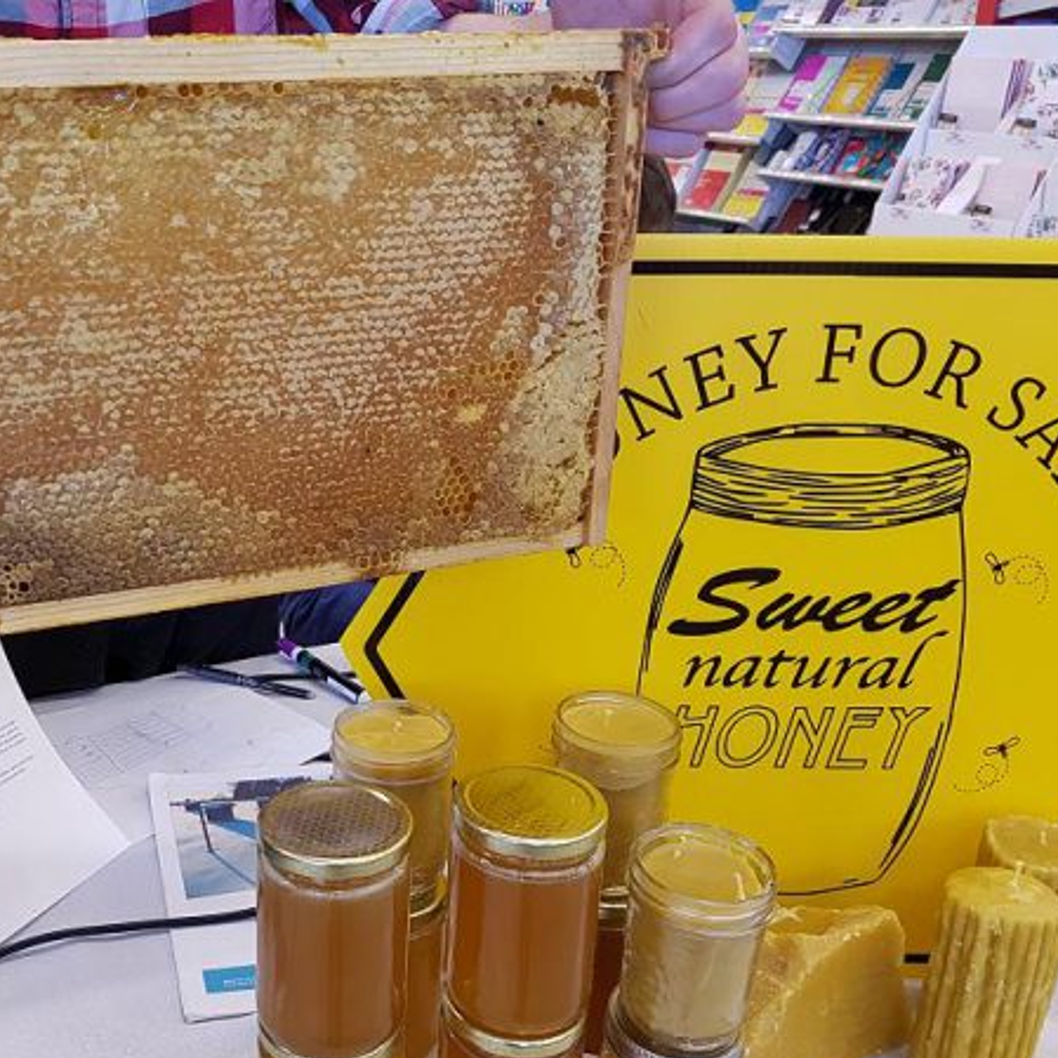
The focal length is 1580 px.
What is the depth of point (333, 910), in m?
0.62
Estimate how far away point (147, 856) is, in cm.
92.3
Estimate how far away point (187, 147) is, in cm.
57.6
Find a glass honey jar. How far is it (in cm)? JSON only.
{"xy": [333, 920], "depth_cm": 62.3}
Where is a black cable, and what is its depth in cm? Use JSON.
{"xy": [109, 931], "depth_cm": 85.1}
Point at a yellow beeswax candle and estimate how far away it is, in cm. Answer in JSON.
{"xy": [986, 997], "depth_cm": 71.4}
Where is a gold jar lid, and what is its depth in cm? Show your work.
Position in the image: (531, 814)
Opposite edges: (458, 804), (604, 823)
Span in pixels = √((604 − 458)² + (823 − 804)²) = 147 px
True span ≈ 6.1 cm
Distance = focal length × true span ÷ span in pixels = 1580 × 6.1 ÷ 147 = 65.6 cm
